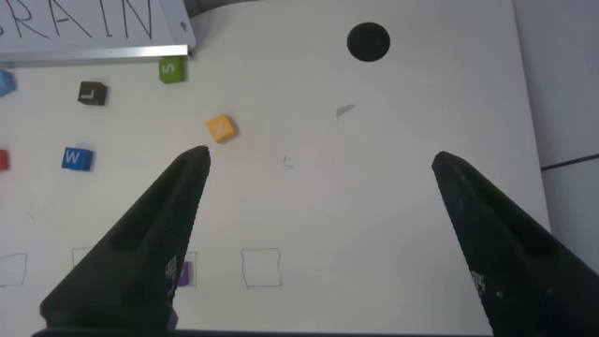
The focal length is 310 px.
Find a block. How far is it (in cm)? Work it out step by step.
Pixel: (219, 125)
Opposite edges: (210, 134), (232, 122)
Span in the image = √((232 - 210)² + (134 - 122)²) = 25 px
Actual span ≈ 3.2 cm
Distance = focal length × actual span / span in the image = 310 × 3.2 / 25 = 39.7 cm
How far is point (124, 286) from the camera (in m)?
0.071
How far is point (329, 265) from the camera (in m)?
0.383
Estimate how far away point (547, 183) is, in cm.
39.4
